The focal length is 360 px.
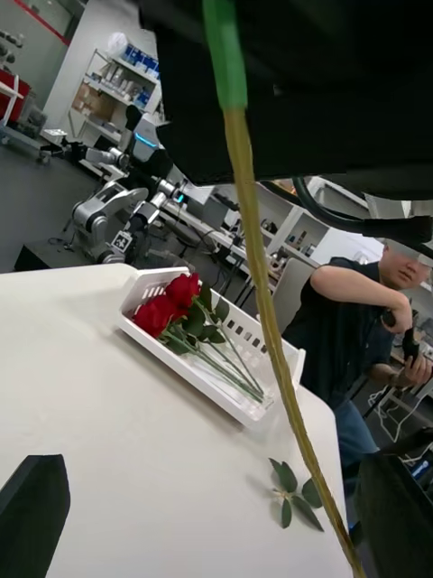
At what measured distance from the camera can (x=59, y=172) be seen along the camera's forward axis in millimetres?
5431

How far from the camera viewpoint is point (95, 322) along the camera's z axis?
0.671m

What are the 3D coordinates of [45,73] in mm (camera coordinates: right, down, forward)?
(-2963, -3787, 6137)

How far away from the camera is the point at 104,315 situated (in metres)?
0.714

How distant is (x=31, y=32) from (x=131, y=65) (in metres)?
1.573

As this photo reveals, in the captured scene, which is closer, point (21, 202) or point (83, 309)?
point (83, 309)

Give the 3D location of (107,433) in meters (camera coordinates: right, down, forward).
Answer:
(-0.137, 0.186, 0.453)

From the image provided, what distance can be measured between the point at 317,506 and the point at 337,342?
2.541 ft

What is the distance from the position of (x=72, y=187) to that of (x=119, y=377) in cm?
506.1

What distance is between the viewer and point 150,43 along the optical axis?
5836 millimetres

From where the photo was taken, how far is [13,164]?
4333 millimetres

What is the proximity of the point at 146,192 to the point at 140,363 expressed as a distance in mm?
1724

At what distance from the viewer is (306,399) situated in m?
0.903

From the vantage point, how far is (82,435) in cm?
42.8

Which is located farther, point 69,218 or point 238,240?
point 69,218

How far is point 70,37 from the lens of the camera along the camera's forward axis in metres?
6.119

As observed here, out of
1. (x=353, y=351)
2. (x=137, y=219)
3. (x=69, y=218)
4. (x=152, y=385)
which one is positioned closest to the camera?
(x=152, y=385)

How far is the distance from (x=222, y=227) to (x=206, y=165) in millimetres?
3541

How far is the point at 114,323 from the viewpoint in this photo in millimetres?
705

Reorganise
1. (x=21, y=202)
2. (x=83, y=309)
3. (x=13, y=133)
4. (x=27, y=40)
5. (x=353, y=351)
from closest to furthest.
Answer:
(x=83, y=309) → (x=353, y=351) → (x=21, y=202) → (x=13, y=133) → (x=27, y=40)

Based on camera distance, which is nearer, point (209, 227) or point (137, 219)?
point (137, 219)

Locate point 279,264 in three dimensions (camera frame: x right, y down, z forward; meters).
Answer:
(0.550, -0.214, 3.020)

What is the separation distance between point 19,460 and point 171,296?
1.462 feet
